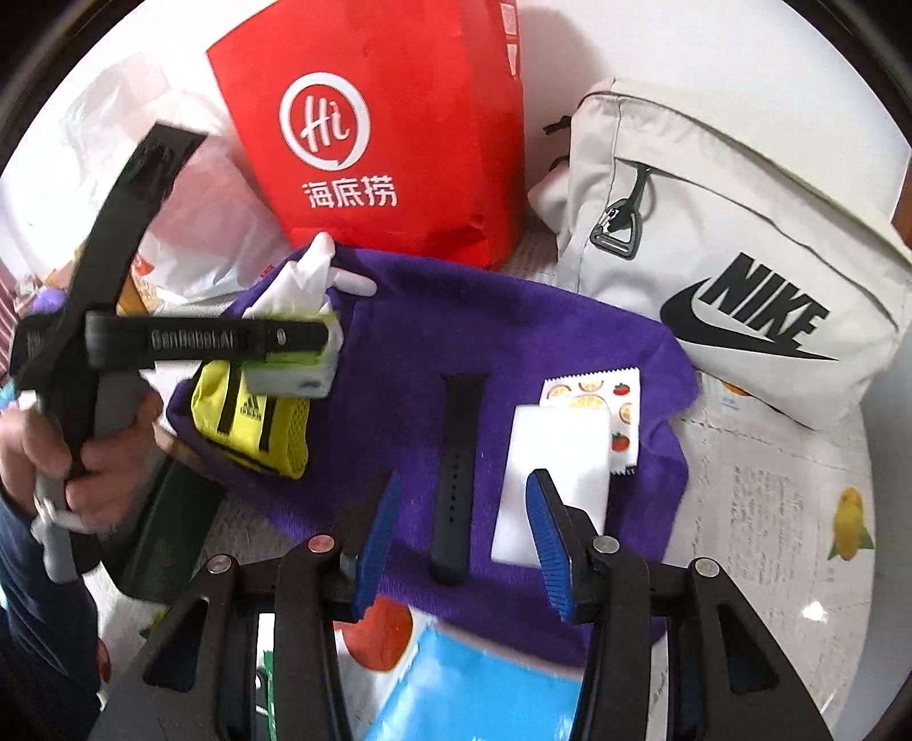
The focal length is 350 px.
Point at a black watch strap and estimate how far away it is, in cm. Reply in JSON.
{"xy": [463, 387], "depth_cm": 23.2}
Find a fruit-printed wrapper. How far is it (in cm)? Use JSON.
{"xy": [615, 389], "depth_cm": 19.3}
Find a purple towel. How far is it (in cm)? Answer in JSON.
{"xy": [435, 317], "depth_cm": 26.5}
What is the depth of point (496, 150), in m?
0.20
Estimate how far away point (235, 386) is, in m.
0.22
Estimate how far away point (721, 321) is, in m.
0.18
